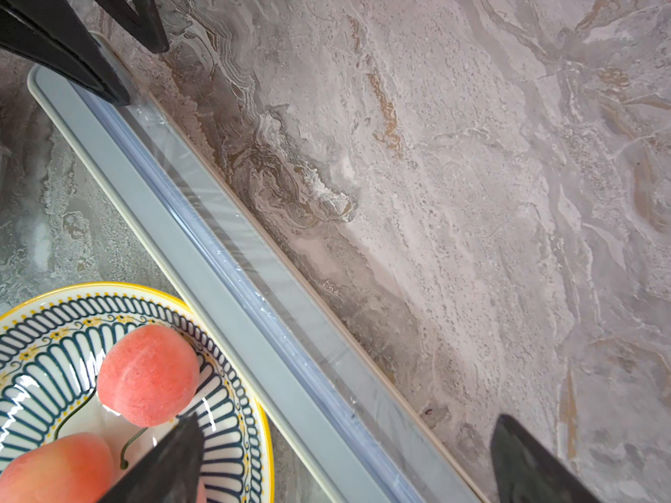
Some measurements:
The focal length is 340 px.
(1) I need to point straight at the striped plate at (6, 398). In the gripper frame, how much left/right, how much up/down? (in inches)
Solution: left: 8.2 inches, then down: 3.4 inches
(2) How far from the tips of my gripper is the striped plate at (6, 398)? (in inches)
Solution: 9.5 inches
